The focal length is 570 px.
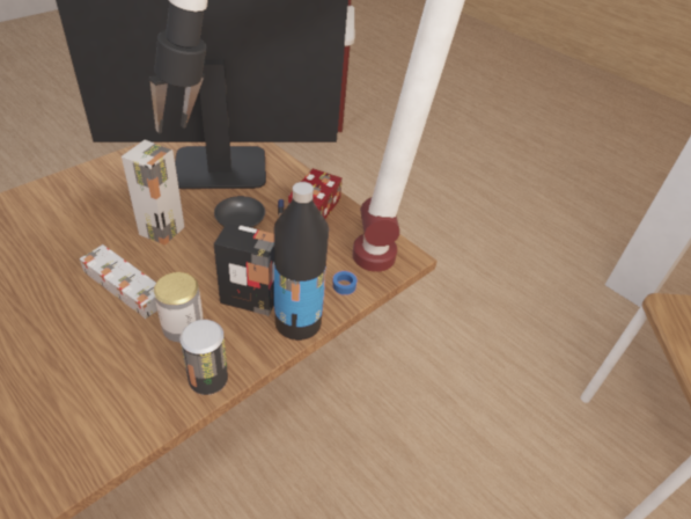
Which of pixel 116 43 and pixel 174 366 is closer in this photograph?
pixel 174 366

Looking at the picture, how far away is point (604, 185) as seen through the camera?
2.628 meters

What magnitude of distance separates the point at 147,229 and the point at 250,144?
0.420 meters

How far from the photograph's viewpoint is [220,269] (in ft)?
3.328

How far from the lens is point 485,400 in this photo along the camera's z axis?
1.745m

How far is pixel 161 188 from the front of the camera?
1102 millimetres

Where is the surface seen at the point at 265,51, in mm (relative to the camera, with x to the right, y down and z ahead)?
(-169, -438, 1200)

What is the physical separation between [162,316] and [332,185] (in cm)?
49.1

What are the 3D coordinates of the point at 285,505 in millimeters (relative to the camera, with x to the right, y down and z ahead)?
(-156, 635, 1464)

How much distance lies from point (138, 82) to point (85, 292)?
0.465m

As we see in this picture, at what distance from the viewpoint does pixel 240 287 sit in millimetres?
1035

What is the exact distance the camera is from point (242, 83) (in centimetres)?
124.4

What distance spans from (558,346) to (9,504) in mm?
1639

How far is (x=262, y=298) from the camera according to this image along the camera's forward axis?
1.039m

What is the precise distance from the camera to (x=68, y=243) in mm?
1164

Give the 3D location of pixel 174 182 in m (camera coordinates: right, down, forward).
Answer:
(-0.343, -0.154, 1.135)

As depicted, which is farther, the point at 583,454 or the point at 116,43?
the point at 583,454

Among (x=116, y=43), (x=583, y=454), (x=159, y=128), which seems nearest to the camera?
(x=159, y=128)

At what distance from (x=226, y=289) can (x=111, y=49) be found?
559mm

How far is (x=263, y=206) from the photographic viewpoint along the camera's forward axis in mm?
1256

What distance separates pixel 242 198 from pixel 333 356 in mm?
725

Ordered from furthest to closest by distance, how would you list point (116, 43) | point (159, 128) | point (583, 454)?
point (583, 454)
point (116, 43)
point (159, 128)
